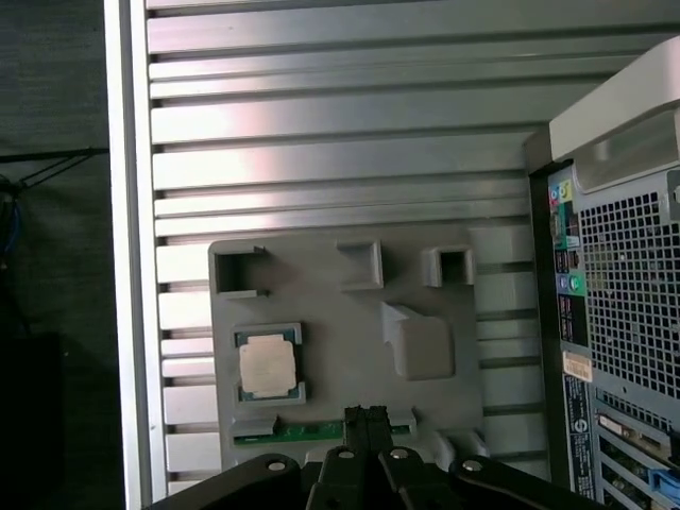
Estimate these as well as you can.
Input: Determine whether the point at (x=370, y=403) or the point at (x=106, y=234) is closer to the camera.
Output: point at (x=370, y=403)
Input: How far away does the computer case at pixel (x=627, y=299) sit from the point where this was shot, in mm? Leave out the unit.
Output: 257
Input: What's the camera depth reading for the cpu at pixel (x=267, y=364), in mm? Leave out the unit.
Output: 333
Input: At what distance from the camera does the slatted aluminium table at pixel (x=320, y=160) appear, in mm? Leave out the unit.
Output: 359
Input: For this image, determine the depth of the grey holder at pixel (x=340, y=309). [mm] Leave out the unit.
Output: 349
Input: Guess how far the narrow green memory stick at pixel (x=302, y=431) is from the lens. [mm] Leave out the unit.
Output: 329
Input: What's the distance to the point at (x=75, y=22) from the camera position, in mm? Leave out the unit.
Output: 1250
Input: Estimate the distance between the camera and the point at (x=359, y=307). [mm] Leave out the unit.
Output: 349
